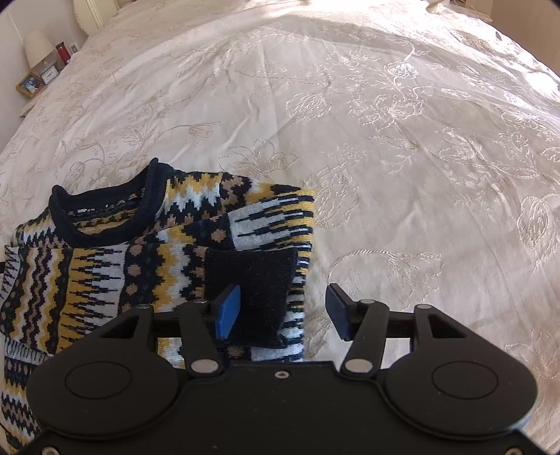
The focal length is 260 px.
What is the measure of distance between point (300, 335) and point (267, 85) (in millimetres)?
294

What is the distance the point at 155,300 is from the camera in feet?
0.571

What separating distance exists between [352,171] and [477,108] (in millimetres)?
190

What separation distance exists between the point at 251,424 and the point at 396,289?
154 millimetres

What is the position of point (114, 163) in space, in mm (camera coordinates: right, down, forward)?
(-214, -84, 274)

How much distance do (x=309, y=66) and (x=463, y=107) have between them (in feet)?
0.715

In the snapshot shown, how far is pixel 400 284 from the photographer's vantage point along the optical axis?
168mm

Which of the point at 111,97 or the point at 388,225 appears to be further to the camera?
the point at 111,97

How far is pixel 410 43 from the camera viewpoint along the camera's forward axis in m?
0.352

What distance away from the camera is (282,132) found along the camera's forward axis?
25.5cm

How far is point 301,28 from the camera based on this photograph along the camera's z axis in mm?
414

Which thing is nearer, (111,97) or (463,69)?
(463,69)

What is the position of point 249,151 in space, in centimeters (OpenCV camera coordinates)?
(-3.4, -7.8, 25.0)

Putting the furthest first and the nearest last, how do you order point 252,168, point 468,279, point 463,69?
point 463,69 > point 252,168 > point 468,279

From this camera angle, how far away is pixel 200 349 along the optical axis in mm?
63

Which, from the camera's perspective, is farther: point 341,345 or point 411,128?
point 411,128

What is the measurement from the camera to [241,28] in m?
0.451

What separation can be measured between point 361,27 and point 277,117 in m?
0.379

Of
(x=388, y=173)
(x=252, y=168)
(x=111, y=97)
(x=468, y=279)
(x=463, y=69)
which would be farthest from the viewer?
(x=111, y=97)

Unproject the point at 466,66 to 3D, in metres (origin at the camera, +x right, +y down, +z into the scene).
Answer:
(0.320, -0.286, 0.300)

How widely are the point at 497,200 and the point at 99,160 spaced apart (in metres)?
0.450

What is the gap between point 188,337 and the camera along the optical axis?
0.069 metres

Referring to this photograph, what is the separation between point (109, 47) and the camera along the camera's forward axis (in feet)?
2.006
